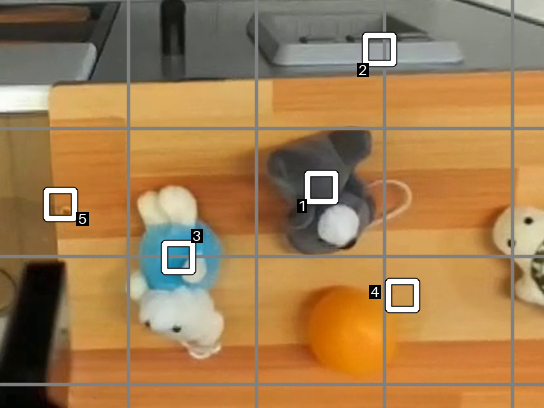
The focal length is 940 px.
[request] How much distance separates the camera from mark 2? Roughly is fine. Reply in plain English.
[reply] About 51cm.
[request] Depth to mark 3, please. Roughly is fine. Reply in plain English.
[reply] About 44cm.
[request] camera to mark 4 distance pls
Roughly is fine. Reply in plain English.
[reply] Depth: 49cm.
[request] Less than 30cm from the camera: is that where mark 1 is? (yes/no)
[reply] no
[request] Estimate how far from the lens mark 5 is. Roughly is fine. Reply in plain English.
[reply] The depth is 45cm.
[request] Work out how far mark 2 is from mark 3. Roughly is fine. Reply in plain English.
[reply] Somewhere around 16cm.
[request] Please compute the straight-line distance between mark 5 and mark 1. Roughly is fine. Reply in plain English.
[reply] 13cm or so.
